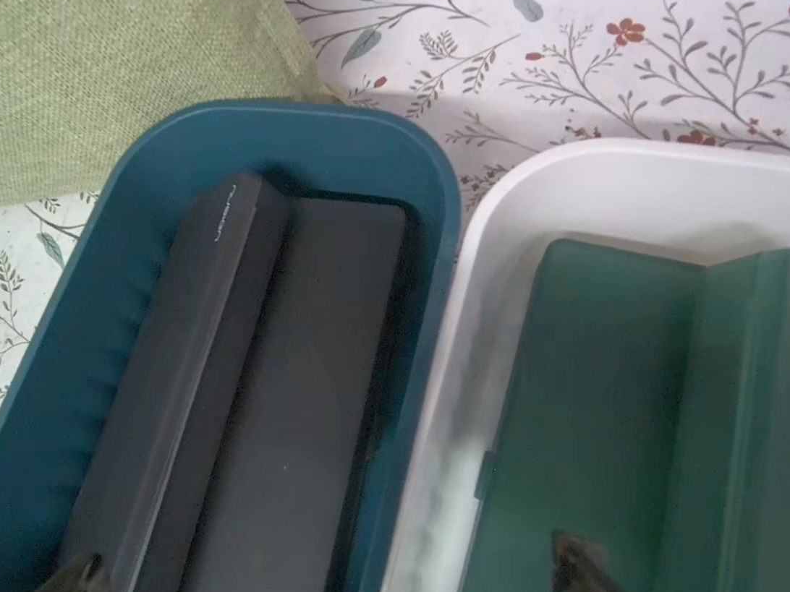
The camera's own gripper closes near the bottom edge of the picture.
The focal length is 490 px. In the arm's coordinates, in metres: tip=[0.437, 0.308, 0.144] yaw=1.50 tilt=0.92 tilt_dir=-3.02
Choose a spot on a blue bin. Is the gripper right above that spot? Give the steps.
Blue bin: at (323, 150)
Going straight down, the gripper lands at: (379, 573)
Gap right in the picture ≈ -0.023 m
Gap up in the picture ≈ 0.165 m
Picture right, in the arm's axes = (cos(yaw), sin(yaw)) = (cos(1.50), sin(1.50)) = (0.071, 0.997)
Picture up, in the arm's axes = (-sin(yaw), cos(yaw)) = (-0.997, 0.071)
Move = gap right × picture right + gap up × picture up = -0.023 × (0.071, 0.997) + 0.165 × (-0.997, 0.071) = (-0.166, -0.011) m
Target = tip + move = (0.437, 0.308) + (-0.166, -0.011) = (0.271, 0.297) m
Length of the move = √((-0.166)² + (-0.011)²) = 0.166 m
Lined up (within 0.02 m)? 0.166 ≥ 0.02, so no
